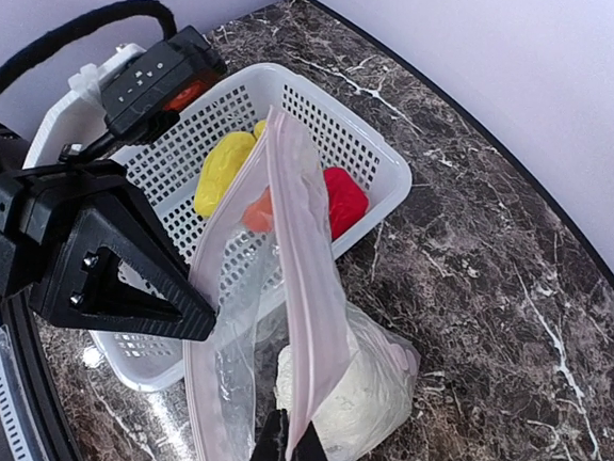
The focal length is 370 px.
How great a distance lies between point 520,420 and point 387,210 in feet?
0.947

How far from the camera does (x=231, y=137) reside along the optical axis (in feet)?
1.471

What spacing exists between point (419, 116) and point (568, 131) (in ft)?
0.727

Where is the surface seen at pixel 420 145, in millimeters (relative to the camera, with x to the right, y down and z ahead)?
(161, -120, 492)

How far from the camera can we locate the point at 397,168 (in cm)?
35.5

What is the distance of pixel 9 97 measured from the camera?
512mm

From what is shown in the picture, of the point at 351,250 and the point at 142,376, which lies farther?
the point at 351,250

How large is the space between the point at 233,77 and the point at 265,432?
0.440 m

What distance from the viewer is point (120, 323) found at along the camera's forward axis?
0.487ft

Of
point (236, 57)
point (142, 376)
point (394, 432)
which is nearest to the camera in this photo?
point (142, 376)

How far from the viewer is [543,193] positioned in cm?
46.4

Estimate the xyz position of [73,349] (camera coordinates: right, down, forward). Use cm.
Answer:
(-30.5, 15.5, 39.2)

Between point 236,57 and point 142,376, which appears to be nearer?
point 142,376

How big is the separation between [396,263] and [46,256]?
14.38 inches

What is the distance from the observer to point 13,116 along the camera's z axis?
547 mm

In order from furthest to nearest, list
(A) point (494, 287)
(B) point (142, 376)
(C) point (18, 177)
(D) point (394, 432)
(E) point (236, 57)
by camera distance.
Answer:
1. (E) point (236, 57)
2. (A) point (494, 287)
3. (D) point (394, 432)
4. (B) point (142, 376)
5. (C) point (18, 177)

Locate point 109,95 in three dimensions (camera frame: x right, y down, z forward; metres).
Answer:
(-0.079, -0.055, 0.126)

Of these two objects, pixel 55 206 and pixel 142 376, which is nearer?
pixel 55 206

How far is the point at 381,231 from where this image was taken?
0.440m

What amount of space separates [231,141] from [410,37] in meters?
0.359

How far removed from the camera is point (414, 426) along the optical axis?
0.341 metres

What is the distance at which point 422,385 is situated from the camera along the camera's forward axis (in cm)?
35.9

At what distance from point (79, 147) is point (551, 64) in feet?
1.603
